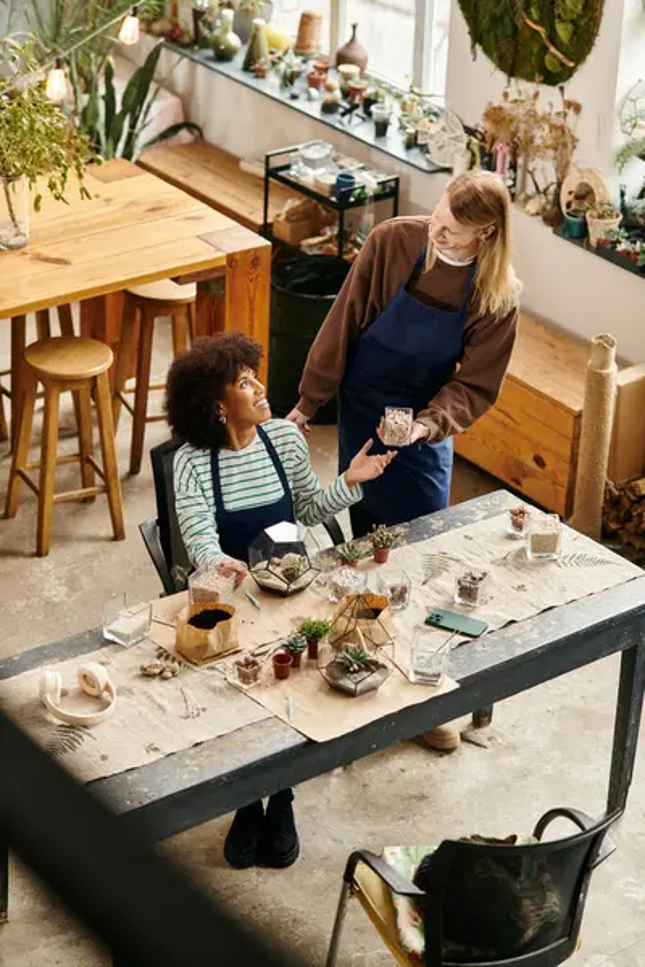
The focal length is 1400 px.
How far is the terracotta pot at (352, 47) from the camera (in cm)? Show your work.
Edge pixels: (353, 23), (361, 75)
Actual span ≈ 25.0 cm
Span in pixels = √((361 − 353)² + (75 − 23)²) = 53 px
Depth = focal length × actual span / span in pixels = 1400 × 25.0 / 53 = 660.4 cm
